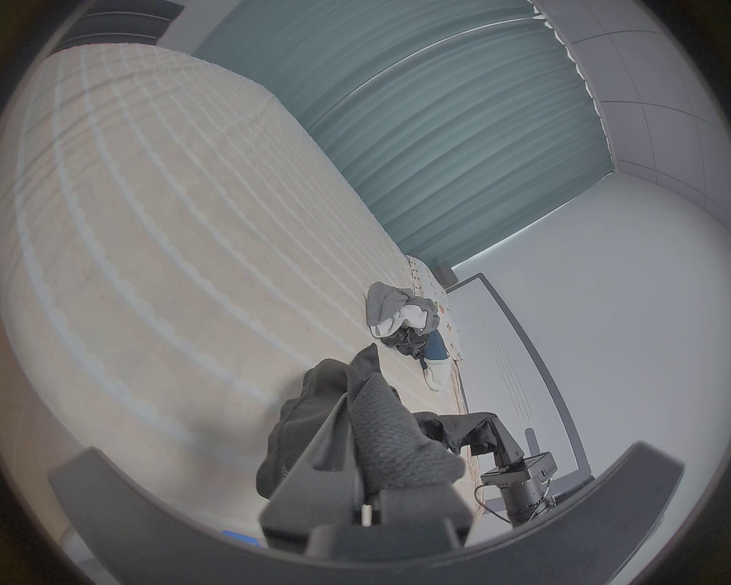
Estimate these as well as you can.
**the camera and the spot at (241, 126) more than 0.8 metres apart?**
No

